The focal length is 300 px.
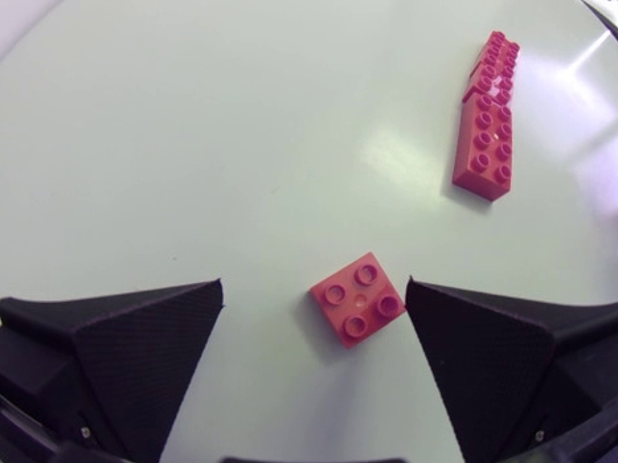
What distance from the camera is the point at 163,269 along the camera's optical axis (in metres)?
0.14

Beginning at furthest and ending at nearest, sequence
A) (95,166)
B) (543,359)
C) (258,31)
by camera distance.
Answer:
(258,31)
(95,166)
(543,359)

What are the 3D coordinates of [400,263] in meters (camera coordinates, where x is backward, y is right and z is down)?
(-0.147, 0.046, 0.017)

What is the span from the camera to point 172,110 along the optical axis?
6.44 inches

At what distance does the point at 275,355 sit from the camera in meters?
0.13

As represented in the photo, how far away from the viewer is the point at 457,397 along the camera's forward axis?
73 mm

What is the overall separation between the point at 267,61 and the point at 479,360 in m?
0.20

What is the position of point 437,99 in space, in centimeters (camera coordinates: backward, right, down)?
(-17.4, 8.6, -8.7)

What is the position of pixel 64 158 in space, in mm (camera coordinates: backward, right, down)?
(-153, -171, -47)

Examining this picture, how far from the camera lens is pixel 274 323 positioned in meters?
0.14

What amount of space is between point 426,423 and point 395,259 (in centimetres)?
9.3

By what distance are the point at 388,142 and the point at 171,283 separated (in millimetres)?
141

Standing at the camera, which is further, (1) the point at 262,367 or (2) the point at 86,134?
(2) the point at 86,134

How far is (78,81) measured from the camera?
0.17m

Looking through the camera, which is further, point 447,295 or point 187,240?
point 187,240

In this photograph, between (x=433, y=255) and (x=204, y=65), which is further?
(x=204, y=65)

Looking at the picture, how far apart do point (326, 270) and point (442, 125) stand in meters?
0.12

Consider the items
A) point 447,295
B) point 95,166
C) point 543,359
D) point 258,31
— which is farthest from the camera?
point 258,31

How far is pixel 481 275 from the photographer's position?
0.483ft

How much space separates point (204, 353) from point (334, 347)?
0.207 ft

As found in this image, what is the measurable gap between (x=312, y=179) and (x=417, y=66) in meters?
0.12

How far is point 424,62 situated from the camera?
18.2 cm

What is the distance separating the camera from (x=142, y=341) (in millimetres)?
62
